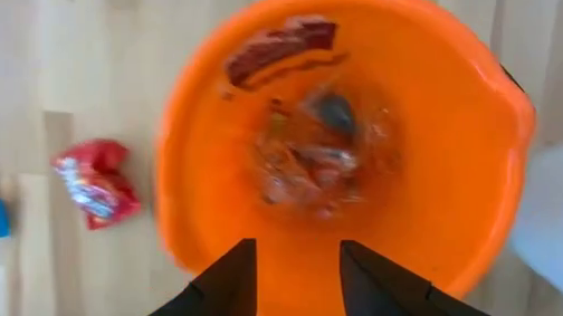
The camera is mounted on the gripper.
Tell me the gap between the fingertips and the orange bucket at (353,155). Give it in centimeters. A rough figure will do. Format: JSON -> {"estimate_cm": 16}
